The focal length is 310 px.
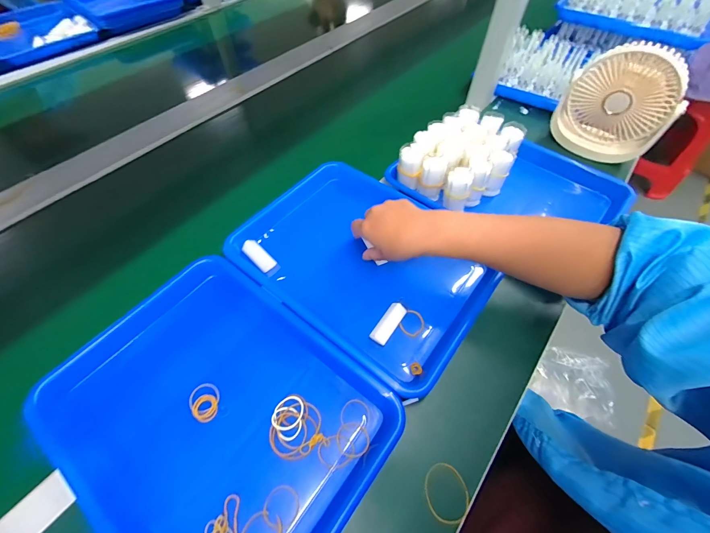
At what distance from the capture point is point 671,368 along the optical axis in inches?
8.42

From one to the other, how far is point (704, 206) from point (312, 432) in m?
2.126

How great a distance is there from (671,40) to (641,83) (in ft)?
1.056

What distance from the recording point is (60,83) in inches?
44.51

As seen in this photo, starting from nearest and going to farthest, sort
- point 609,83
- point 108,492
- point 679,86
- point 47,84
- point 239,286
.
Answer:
point 108,492 < point 239,286 < point 679,86 < point 609,83 < point 47,84

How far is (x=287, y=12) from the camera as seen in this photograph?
5.920 feet

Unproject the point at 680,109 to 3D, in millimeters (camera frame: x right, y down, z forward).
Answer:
(472, -227, 453)

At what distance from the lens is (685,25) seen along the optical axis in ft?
2.162

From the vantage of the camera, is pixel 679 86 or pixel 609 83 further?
pixel 609 83

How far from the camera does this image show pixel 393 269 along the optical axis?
45.1 cm

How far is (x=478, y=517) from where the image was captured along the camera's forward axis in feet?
1.089

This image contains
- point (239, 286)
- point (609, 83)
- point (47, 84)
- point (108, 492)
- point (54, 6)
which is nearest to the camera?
point (108, 492)

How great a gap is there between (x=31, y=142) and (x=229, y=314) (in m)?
1.439

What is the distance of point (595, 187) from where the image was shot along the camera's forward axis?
52.1 cm

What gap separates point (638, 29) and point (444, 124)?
522 mm

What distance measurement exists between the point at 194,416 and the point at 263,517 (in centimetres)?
12.1

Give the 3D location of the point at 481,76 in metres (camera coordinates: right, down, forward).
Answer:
(0.246, -0.369, 0.607)

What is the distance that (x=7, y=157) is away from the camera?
114.8cm

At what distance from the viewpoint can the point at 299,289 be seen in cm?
42.3

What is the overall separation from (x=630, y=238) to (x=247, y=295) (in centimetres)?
40.3

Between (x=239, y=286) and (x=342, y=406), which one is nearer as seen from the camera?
(x=342, y=406)

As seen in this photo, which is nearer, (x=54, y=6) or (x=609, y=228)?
(x=609, y=228)

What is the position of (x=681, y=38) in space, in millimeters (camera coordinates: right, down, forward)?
(678, -474, 648)
